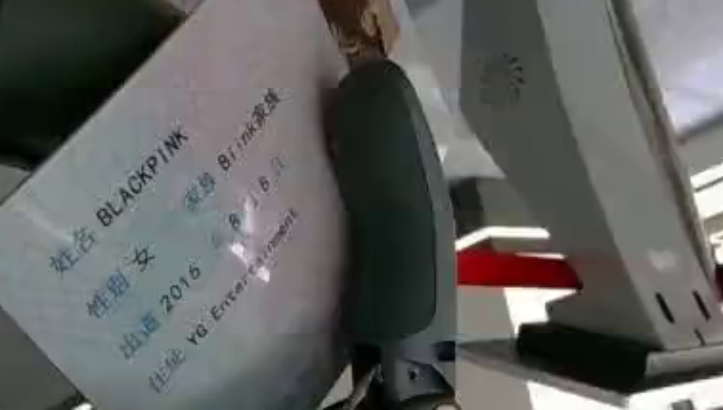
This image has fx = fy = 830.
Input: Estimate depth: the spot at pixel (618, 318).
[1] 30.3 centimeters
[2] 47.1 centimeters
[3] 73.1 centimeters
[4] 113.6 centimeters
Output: [4]
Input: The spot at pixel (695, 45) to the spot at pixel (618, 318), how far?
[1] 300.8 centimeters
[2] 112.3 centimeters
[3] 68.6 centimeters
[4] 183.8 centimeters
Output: [4]
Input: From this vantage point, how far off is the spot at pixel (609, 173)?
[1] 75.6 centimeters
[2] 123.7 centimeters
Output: [2]
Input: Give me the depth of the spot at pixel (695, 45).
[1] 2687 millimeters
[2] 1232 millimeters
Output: [1]
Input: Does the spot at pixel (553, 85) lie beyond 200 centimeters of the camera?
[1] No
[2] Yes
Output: [1]
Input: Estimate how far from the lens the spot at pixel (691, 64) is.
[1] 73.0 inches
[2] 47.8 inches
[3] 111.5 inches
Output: [3]
